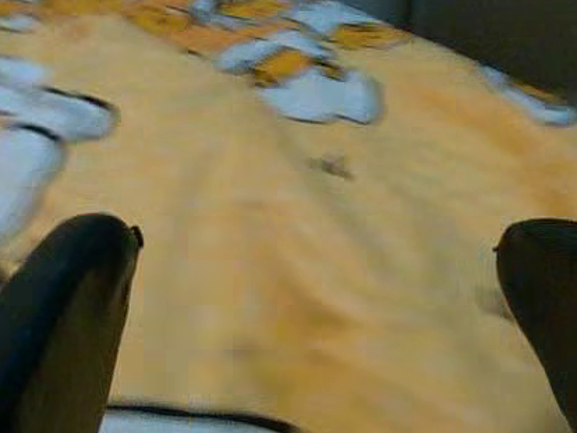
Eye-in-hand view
- What's the 3D distance the spot at (252, 364) to the spot at (473, 128)? A rough figure will do. Write numbers in words.
- three hundred ten millimetres
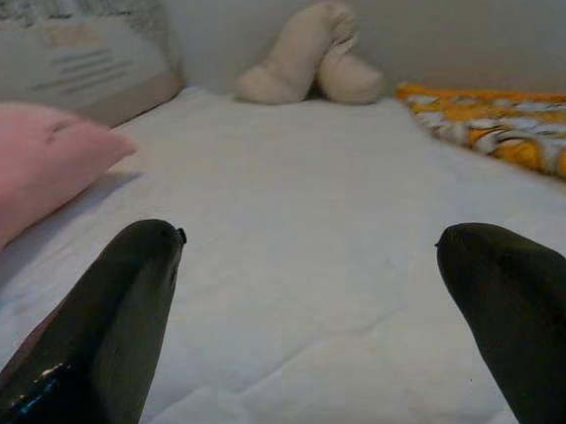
- What's the 3D distance the spot at (129, 18) to the spot at (266, 179)? A rough figure will do. Write numbers in words.
- seven hundred forty-seven millimetres
